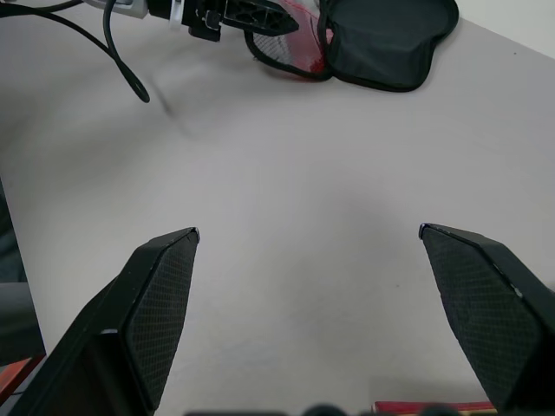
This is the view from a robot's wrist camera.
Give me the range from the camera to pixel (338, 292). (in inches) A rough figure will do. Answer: roughly 9 inches
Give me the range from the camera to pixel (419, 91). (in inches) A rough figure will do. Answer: roughly 15 inches
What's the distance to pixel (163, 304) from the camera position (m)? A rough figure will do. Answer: roughly 0.07 meters
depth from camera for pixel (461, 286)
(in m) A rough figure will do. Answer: roughly 0.08 meters
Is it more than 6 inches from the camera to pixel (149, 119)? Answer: yes
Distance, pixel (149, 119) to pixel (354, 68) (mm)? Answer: roughly 224 millimeters
